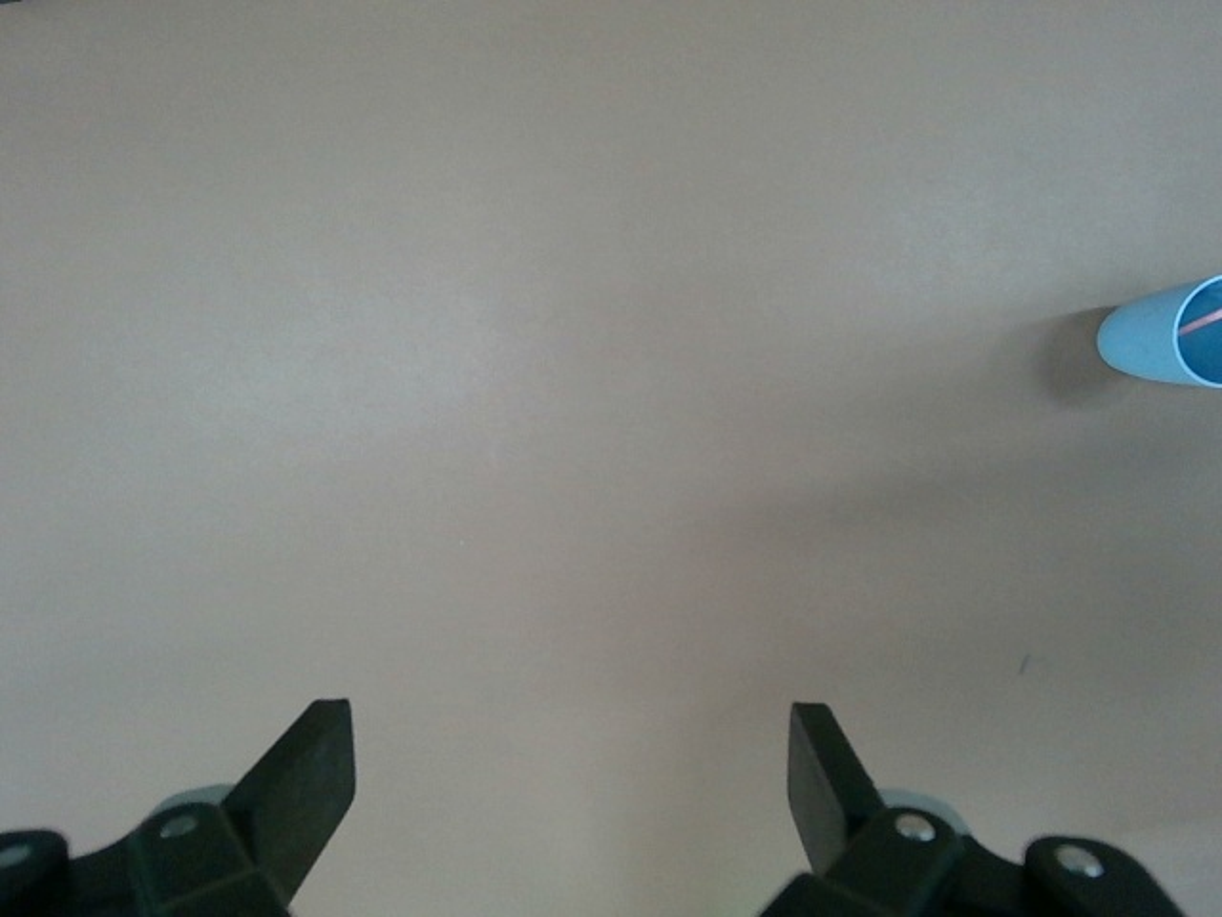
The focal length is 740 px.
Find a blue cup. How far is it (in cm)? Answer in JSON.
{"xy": [1165, 339], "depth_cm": 50.8}
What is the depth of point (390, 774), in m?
0.658
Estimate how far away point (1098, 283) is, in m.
0.597
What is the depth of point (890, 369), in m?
0.608
